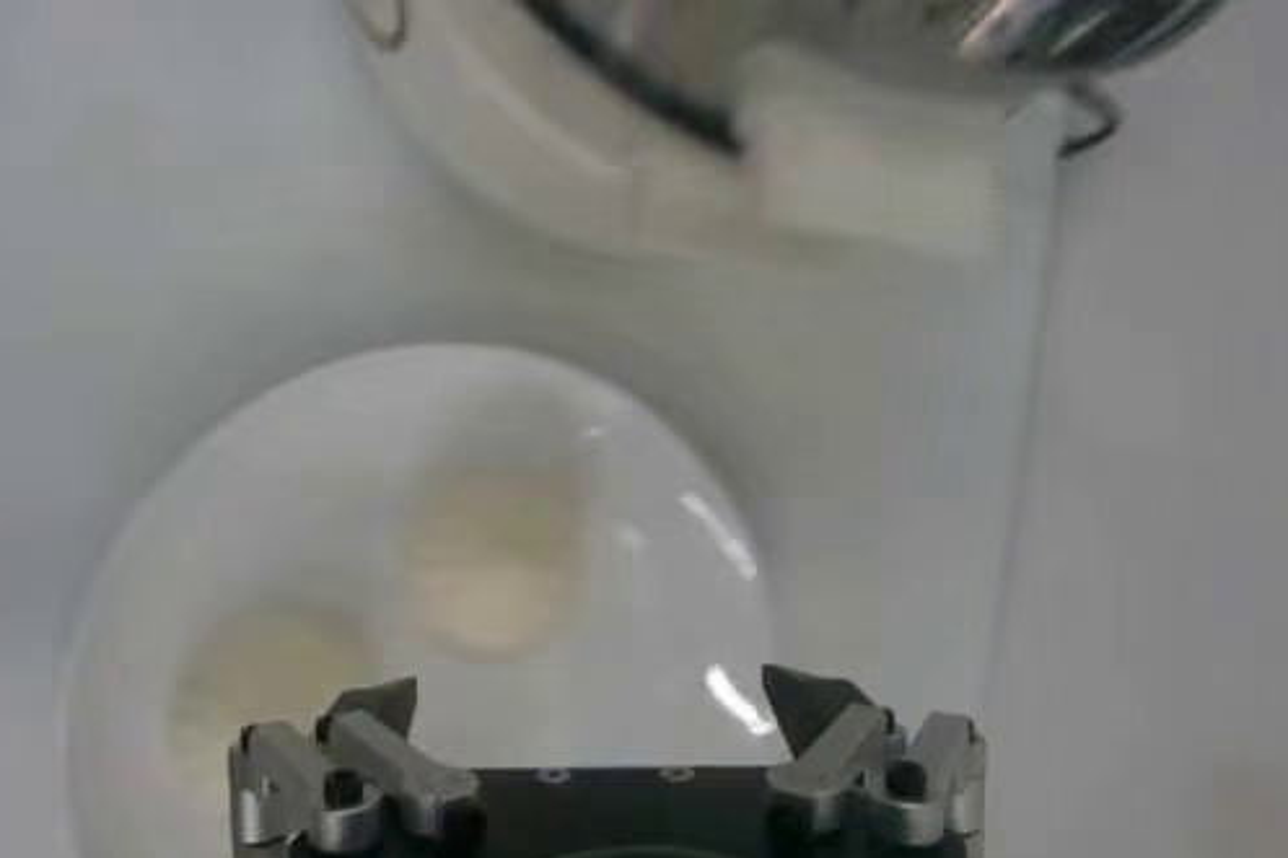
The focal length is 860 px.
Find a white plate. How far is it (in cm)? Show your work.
Pixel: (257, 605)
Edges: (66, 743), (724, 498)
Apparent size = sqrt((724 - 66)^2 + (743 - 498)^2) = 702 px
Actual size: about 30.7 cm
Distance from the camera = focal length * actual size / apparent size = 860 * 30.7 / 702 = 37.6 cm
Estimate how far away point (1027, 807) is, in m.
0.48
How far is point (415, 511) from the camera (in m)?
0.39
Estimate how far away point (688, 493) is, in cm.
41.2
